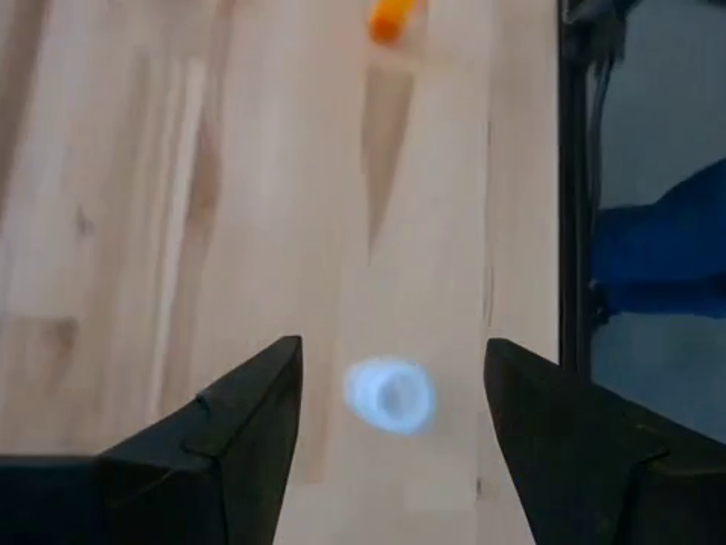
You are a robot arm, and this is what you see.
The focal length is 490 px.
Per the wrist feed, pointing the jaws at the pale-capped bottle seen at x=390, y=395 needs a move down.
